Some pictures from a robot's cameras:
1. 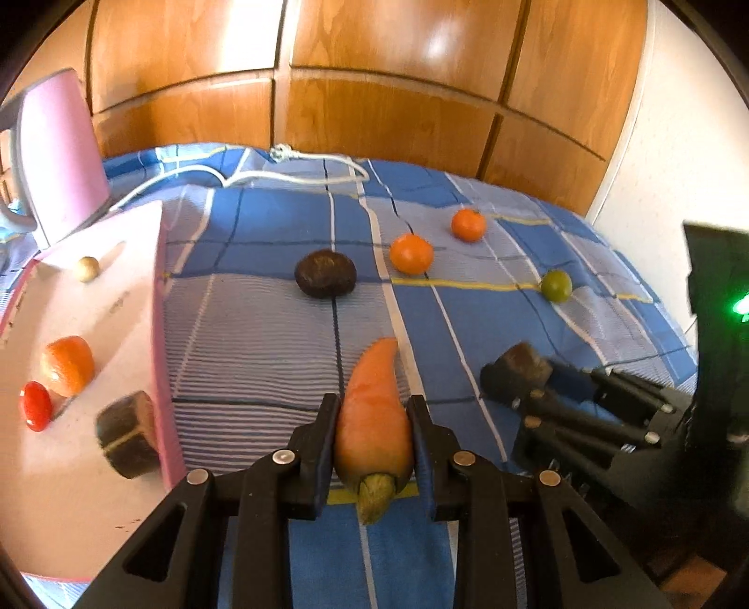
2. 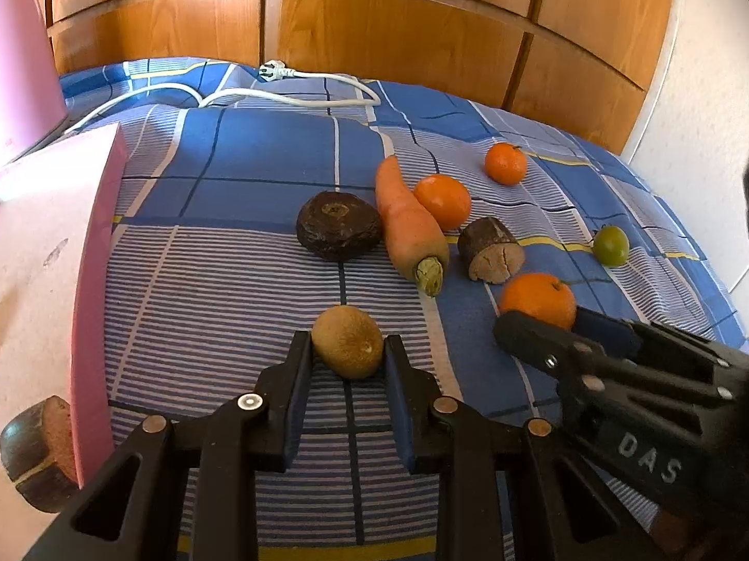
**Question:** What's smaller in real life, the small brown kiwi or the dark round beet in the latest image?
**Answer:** small brown kiwi

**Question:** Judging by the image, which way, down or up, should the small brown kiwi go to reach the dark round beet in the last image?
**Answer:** up

